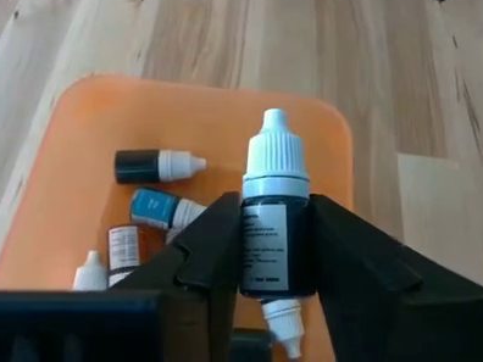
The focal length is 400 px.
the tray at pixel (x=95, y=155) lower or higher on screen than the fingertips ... Higher.
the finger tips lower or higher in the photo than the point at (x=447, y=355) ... Higher.
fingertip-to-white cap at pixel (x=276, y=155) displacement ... Left by 0.2cm, then up by 1.9cm, then back by 0.3cm.
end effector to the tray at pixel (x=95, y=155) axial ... 11.8cm.
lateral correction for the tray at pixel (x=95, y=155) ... Left.
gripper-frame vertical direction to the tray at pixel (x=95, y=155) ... Down.
